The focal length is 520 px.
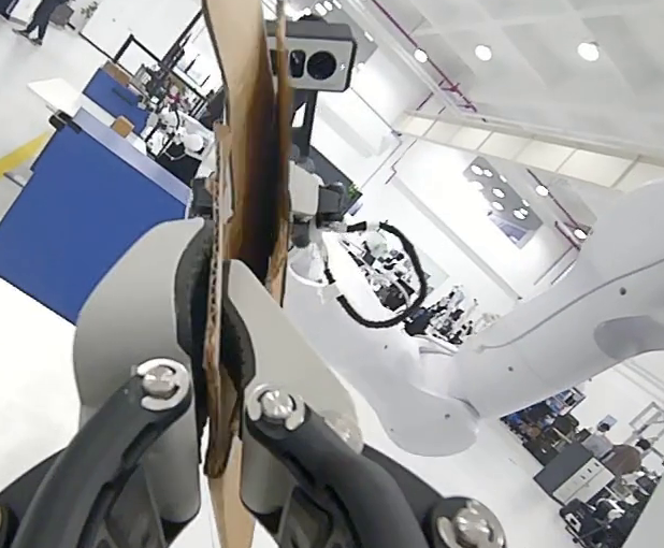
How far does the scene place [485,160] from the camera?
6.872 m

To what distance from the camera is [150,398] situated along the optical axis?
81 mm

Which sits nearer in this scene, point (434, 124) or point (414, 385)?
point (414, 385)

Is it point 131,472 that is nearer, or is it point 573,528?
point 131,472

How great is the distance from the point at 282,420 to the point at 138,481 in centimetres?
2.5

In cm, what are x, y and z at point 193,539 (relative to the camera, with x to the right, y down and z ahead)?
(-13.1, 25.9, 48.1)

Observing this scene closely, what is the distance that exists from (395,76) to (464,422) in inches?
269.50

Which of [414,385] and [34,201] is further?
[34,201]

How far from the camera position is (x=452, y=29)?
6324 mm

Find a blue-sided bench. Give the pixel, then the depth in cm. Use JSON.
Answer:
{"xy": [85, 219], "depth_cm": 104.0}

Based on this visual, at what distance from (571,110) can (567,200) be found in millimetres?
1142

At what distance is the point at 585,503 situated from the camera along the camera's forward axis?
5.335m

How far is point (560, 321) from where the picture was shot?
0.482 meters

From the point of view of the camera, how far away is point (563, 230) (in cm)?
706.3

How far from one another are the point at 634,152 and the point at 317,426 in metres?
6.823

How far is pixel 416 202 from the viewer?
6782 mm

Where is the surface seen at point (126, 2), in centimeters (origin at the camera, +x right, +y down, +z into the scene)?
(-236.7, -321.1, 562.2)

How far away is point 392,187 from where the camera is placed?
22.108 ft
